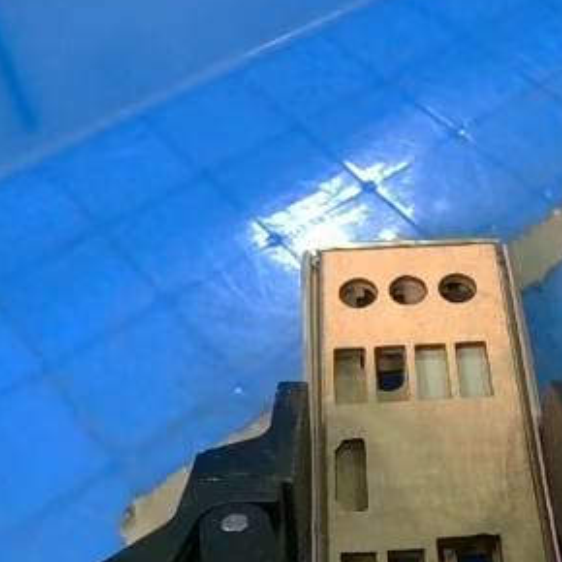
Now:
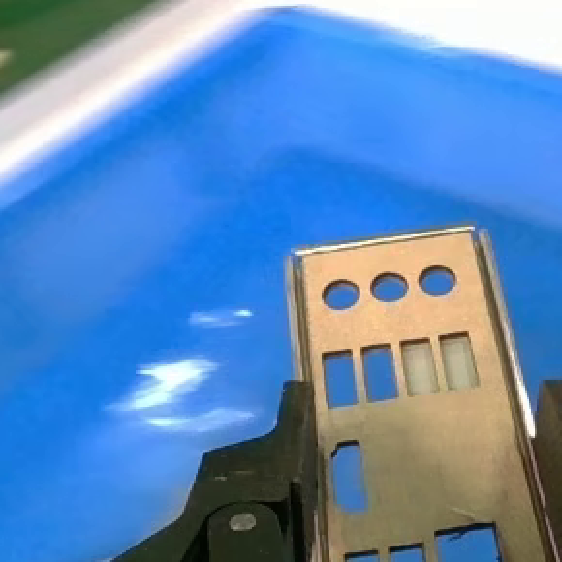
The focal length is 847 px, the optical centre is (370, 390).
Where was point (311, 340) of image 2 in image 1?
moved
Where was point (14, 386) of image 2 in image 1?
[457, 29]
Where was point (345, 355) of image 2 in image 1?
moved
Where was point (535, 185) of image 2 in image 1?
out of view
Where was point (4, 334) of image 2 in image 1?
out of view
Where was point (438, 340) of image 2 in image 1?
moved
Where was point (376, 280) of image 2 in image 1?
moved
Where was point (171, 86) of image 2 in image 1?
out of view
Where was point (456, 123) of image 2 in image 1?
out of view
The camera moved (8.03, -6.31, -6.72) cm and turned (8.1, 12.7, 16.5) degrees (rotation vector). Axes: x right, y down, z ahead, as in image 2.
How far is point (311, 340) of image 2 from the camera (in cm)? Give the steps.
Same point in image 1: it moved, so can't triangulate
Estimated depth ≈ 17.7 cm
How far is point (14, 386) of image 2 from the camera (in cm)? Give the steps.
Same point in image 1: (457, 29)
Lens distortion: small
With the camera's turn undone = (457, 29) rotated by (-8.1, -12.7, -16.5) degrees = (185, 175)
Parallax in y = 175 - 386 = -211 px
Pixels from centre = 175 - 390 = -215 px
Depth = (focal length * move down - pixels from centre * move ahead) / parallax = (847 * (-6.31) - (-215) * (-6.72)) / (-211) = (-5344.57 - 1444.8) / (-211) = -6789.37 / (-211) = 32.2 cm
